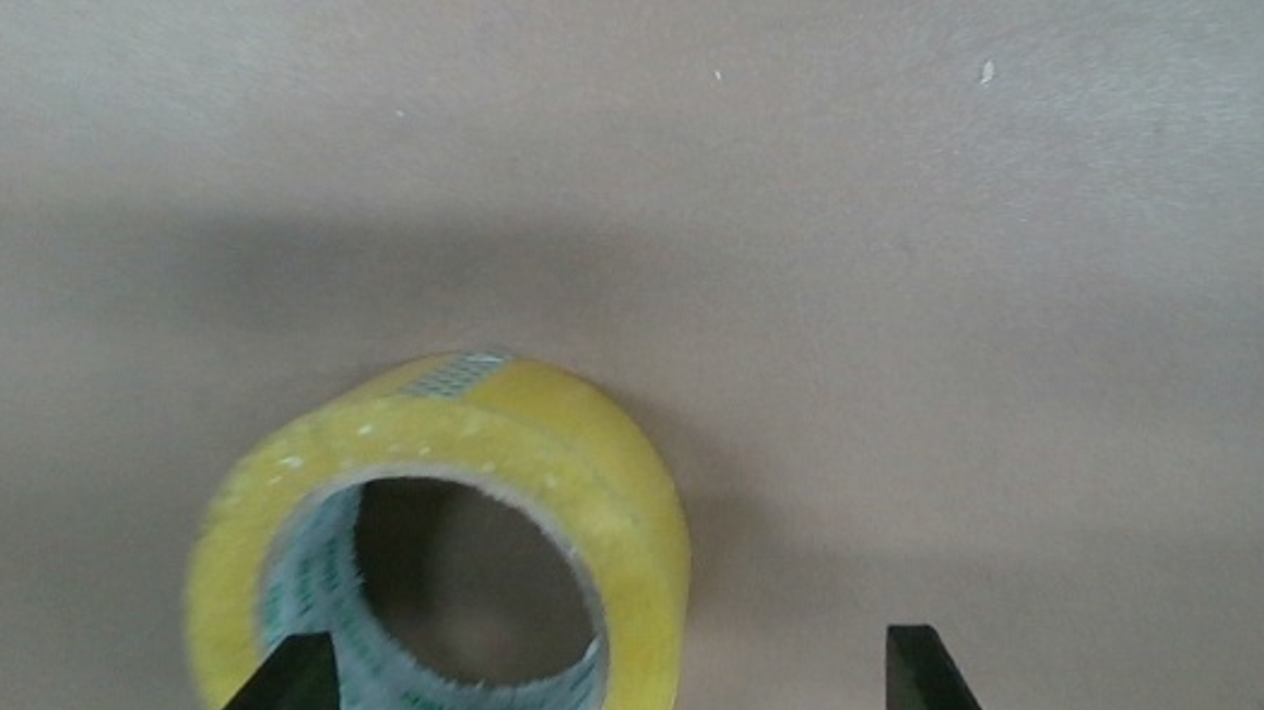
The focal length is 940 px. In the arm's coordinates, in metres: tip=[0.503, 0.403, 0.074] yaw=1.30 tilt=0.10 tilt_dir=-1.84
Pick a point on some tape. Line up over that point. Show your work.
Tape: at (441, 605)
Spot straight below the gripper: (635, 579)
Offset right in the image ≈ -0.057 m
Offset up in the image ≈ -0.026 m
Image right, in the arm's axes = (cos(yaw), sin(yaw)) = (cos(1.30), sin(1.30)) = (0.267, 0.964)
Image up, in the arm's axes = (-sin(yaw), cos(yaw)) = (-0.964, 0.267)
Move = offset right · image right + offset up · image up = -0.057 · (0.267, 0.964) + (-0.026) · (-0.964, 0.267) = (0.010, -0.062) m
Goal = tip + move = (0.503, 0.403) + (0.010, -0.062) = (0.513, 0.341) m
Distance to move = √(0.010² + (-0.062)²) = 0.063 m
Already lined up (within 0.02 m)? 0.063 ≥ 0.02, so no
